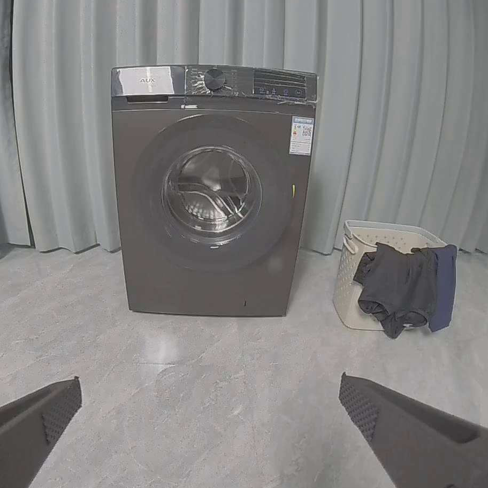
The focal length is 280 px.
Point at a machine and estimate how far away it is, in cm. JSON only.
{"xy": [210, 144], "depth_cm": 76.8}
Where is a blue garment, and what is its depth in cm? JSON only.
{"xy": [445, 256], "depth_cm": 74.4}
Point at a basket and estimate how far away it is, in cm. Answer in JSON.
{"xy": [349, 292], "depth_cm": 91.6}
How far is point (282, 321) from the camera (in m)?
1.00
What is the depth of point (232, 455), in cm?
54.4
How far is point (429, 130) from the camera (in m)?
1.22
